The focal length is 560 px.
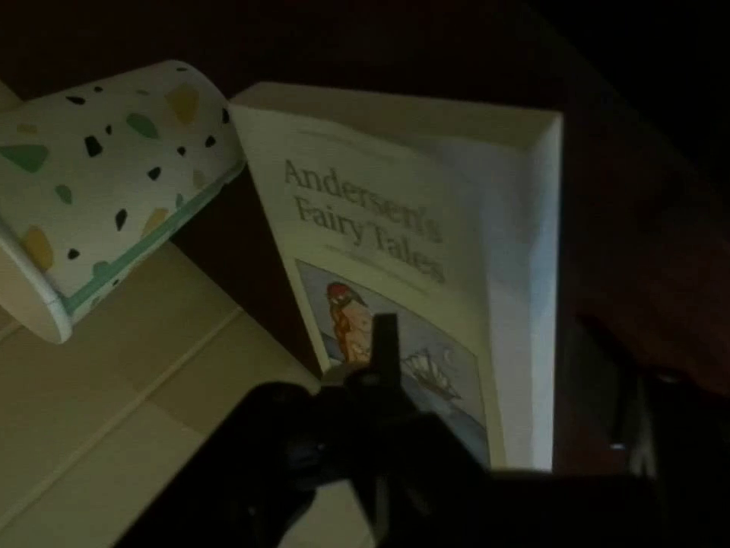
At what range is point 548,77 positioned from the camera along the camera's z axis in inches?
5.99

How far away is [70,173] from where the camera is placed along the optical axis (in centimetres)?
20.0

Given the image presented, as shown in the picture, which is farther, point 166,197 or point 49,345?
point 49,345

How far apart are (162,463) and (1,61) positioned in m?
0.28

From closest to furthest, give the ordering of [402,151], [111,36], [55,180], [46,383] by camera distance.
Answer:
[402,151] < [55,180] < [111,36] < [46,383]

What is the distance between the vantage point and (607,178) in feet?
0.52

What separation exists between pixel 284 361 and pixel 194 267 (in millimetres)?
89

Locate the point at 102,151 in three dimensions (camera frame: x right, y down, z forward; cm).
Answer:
(-9.7, -4.5, 20.9)

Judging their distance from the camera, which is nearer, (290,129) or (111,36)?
(290,129)

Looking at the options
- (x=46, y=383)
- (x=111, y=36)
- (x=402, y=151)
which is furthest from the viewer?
(x=46, y=383)

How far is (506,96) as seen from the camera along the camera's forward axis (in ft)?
0.54

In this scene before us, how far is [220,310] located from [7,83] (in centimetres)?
20.9

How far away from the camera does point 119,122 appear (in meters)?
0.22

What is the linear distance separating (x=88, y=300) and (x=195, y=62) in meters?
0.11

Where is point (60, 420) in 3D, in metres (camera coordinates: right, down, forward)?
(-0.175, 0.084, 0.326)

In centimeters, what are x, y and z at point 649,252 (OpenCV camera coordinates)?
(8.5, -0.6, 16.4)

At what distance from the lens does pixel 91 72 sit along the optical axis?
0.31 metres

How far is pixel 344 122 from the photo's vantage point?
0.17m

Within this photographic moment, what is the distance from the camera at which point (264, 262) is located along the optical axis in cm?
32.2

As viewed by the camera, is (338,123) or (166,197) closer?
(338,123)

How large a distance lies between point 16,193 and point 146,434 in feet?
0.65

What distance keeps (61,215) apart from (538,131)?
0.16m

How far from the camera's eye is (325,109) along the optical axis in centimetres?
18.1
